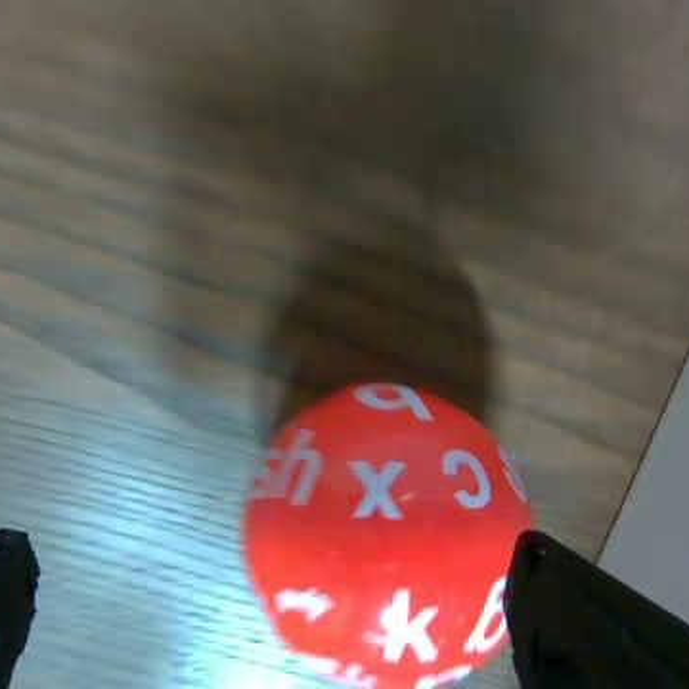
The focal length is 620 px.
How far sideways must you move the gripper to be aligned with the red ball, in cm? Digits only. Use signs: + is right. 2.4
How far is the red ball in front of your fingers, counting only the direction they point, in cm? Digits only. 1.7
